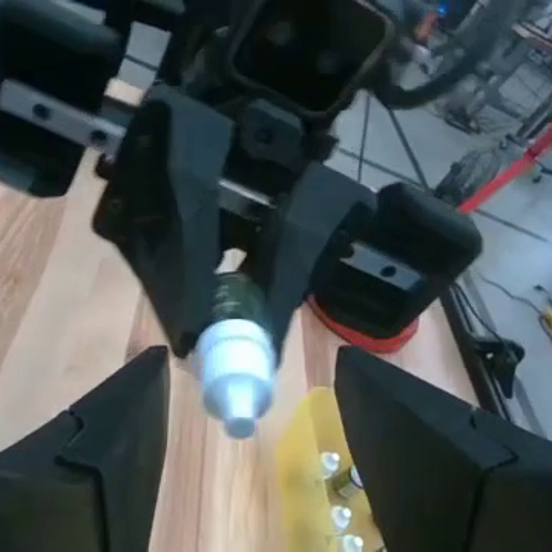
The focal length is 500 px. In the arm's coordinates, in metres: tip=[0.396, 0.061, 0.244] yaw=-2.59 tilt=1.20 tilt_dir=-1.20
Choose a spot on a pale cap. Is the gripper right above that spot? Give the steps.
Pale cap: pixel (233, 365)
Where the gripper would land: (253, 364)
Gap right in the picture ≈ -0.007 m
Gap up in the picture ≈ -0.006 m
Picture right, in the arm's axes = (cos(yaw), sin(yaw)) = (cos(-2.59), sin(-2.59)) = (-0.852, -0.524)
Picture up, in the arm's axes = (-sin(yaw), cos(yaw)) = (0.524, -0.852)
Move = gap right × picture right + gap up × picture up = -0.007 × (-0.852, -0.524) + (-0.006) × (0.524, -0.852) = (0.003, 0.009) m
Target = tip + move = (0.396, 0.061) + (0.003, 0.009) = (0.399, 0.070) m
Distance to move = √(0.003² + 0.009²) = 0.009 m
Lined up (within 0.02 m)? 0.009 < 0.02, so yes
